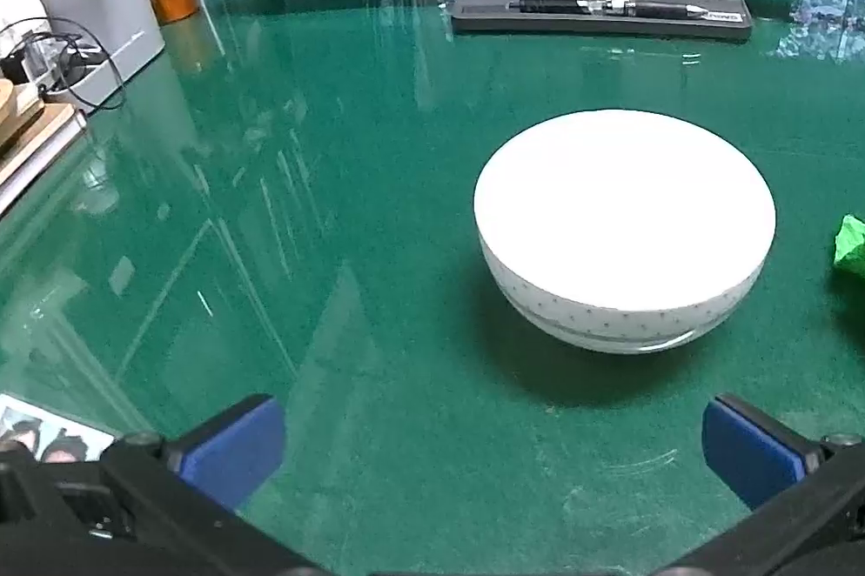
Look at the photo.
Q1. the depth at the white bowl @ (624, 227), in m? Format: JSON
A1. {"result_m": 0.215}

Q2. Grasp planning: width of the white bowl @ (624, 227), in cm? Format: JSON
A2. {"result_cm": 10.1}

